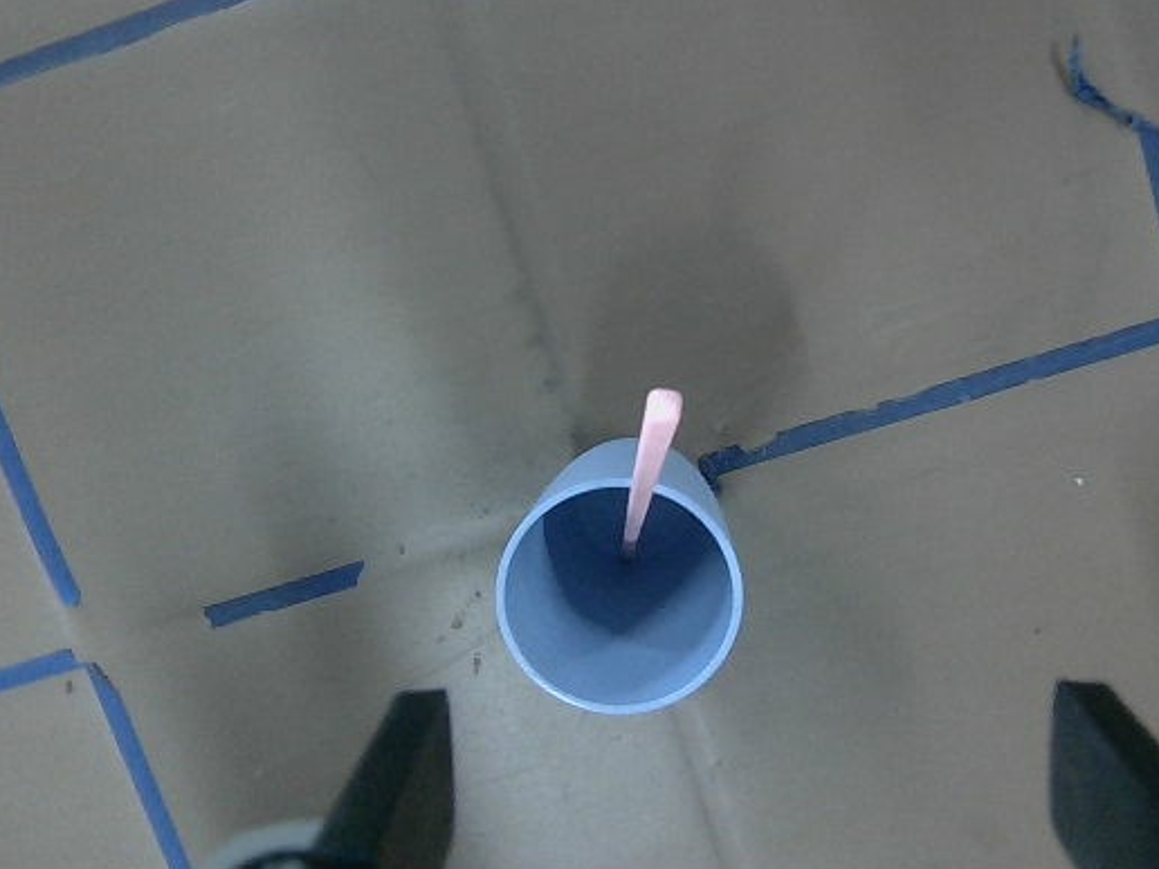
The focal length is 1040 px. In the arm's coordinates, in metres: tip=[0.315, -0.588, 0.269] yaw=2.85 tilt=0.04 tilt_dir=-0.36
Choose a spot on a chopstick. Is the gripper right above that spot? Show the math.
Chopstick: pixel (652, 452)
Going straight down, the gripper lands at: (729, 421)
Error right in the image ~ -0.025 m
Error up in the image ~ 0.008 m, after correcting for the viewing angle (in raw pixels, the point is below the landing spot)
Image right, in the arm's axes = (cos(yaw), sin(yaw)) = (cos(2.85), sin(2.85)) = (-0.958, 0.287)
Image up, in the arm's axes = (-sin(yaw), cos(yaw)) = (-0.287, -0.958)
Move = error right * image right + error up * image up = -0.025 * (-0.958, 0.287) + 0.008 * (-0.287, -0.958) = (0.022, -0.015) m
New position = tip + move = (0.315, -0.588) + (0.022, -0.015) = (0.337, -0.603) m
Length of the move = sqrt(0.022**2 + (-0.015)**2) = 0.027 m
Lined up (within 0.02 m)? 0.027 >= 0.02, so no
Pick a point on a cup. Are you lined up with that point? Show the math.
Cup: pixel (616, 602)
Going straight down, the gripper lands at: (729, 421)
Error right in the image ~ -0.044 m
Error up in the image ~ -0.064 m
Image right, in the arm's axes = (cos(yaw), sin(yaw)) = (cos(2.85), sin(2.85)) = (-0.958, 0.287)
Image up, in the arm's axes = (-sin(yaw), cos(yaw)) = (-0.287, -0.958)
Move = error right * image right + error up * image up = -0.044 * (-0.958, 0.287) + (-0.064) * (-0.287, -0.958) = (0.061, 0.049) m
New position = tip + move = (0.315, -0.588) + (0.061, 0.049) = (0.376, -0.539) m
Length of the move = sqrt(0.061**2 + 0.049**2) = 0.078 m
Lined up (within 0.02 m)? 0.078 >= 0.02, so no
